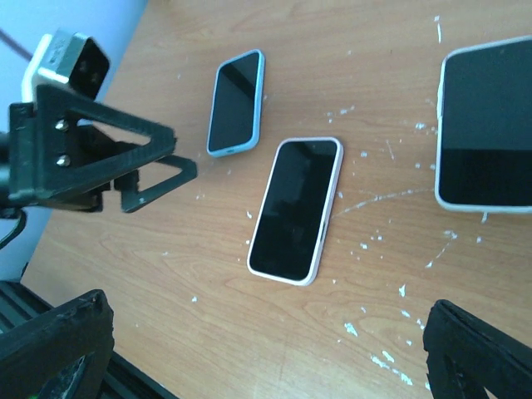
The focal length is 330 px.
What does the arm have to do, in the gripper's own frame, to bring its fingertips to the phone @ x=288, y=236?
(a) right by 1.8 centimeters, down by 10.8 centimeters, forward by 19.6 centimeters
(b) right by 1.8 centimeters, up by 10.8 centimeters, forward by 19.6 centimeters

a

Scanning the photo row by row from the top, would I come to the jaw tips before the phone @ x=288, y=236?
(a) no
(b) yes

a

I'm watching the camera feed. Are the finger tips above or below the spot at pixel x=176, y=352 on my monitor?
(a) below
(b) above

b

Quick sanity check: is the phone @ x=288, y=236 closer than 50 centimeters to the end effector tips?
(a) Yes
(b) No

a

